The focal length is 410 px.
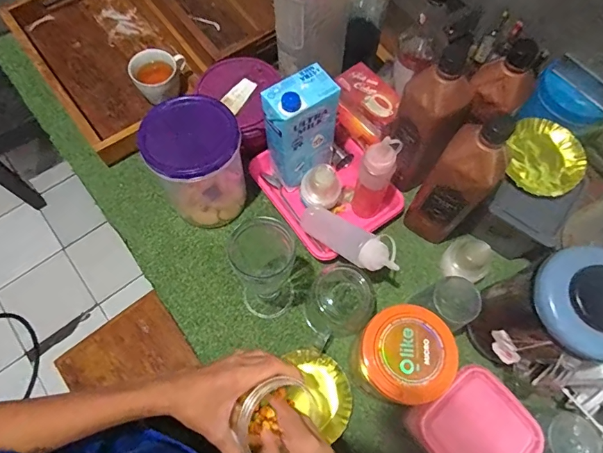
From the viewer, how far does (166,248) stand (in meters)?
0.660

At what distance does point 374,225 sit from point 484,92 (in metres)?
0.251

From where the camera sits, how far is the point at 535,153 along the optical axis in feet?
2.034

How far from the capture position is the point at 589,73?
131.0 cm

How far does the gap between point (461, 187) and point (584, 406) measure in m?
0.315

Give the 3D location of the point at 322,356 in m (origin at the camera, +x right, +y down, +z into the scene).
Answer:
(0.031, 0.189, 0.590)

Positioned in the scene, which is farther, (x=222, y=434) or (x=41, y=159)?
(x=41, y=159)

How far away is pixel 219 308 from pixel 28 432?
0.296 meters

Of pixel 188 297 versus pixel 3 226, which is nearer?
pixel 188 297

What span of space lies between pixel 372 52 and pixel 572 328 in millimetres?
564

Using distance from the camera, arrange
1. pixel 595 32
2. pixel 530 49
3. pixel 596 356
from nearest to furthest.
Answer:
pixel 596 356
pixel 530 49
pixel 595 32

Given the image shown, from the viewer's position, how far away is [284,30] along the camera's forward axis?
2.042 feet

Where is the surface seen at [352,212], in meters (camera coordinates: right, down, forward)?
(0.087, -0.024, 0.693)

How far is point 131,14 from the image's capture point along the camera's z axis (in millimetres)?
855

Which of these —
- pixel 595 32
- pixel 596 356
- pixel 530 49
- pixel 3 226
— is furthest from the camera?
pixel 3 226

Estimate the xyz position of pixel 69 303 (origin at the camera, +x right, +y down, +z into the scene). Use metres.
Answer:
(-1.052, 0.351, 1.843)

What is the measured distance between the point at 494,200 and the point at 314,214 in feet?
0.879

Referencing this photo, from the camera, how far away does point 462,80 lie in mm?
511

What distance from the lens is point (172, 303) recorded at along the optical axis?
62.0 centimetres

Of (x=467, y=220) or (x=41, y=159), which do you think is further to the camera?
(x=41, y=159)

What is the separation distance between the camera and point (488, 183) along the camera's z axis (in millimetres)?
488

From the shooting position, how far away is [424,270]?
2.135ft

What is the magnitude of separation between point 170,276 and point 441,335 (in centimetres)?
40.7
